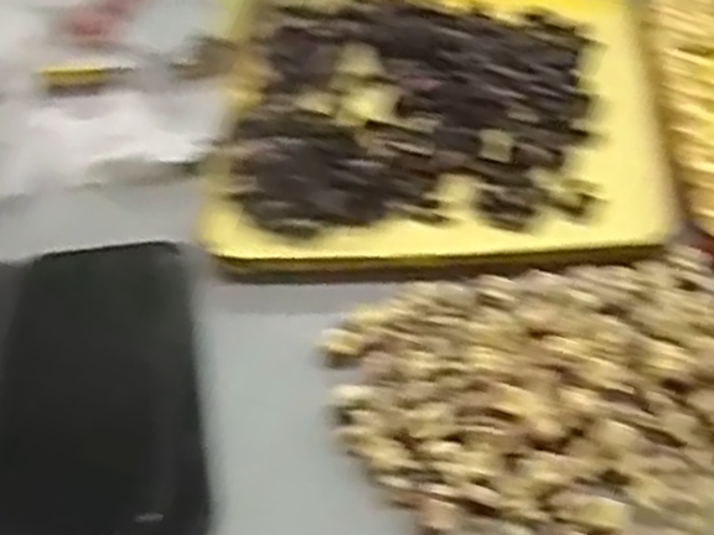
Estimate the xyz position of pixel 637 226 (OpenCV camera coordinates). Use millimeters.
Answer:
(141, -21, 487)

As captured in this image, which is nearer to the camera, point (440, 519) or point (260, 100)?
point (440, 519)

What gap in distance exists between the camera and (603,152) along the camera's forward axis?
528 millimetres

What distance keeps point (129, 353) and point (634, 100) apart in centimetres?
30.3

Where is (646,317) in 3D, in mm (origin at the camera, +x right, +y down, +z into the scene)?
(133, 23, 445)

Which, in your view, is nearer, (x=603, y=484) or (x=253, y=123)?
(x=603, y=484)

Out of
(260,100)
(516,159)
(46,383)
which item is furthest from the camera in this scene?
(260,100)

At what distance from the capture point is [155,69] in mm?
613

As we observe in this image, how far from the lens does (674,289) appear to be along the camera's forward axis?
1.484 ft

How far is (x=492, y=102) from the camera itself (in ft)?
1.836

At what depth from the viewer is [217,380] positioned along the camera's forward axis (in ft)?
1.535

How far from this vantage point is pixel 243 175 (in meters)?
0.545

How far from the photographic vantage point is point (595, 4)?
0.607 metres

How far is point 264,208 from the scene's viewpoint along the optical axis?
1.742ft

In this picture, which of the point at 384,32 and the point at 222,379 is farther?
the point at 384,32

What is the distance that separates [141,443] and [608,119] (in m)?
0.300

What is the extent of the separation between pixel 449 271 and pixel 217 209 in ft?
0.432

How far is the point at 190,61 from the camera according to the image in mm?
617

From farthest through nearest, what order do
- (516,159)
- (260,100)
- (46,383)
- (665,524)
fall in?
(260,100), (516,159), (46,383), (665,524)

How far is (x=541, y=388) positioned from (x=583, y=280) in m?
0.070

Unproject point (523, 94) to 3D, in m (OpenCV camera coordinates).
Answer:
(0.096, -0.099, 0.561)

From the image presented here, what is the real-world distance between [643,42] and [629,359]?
9.54 inches

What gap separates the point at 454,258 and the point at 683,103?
0.163 metres
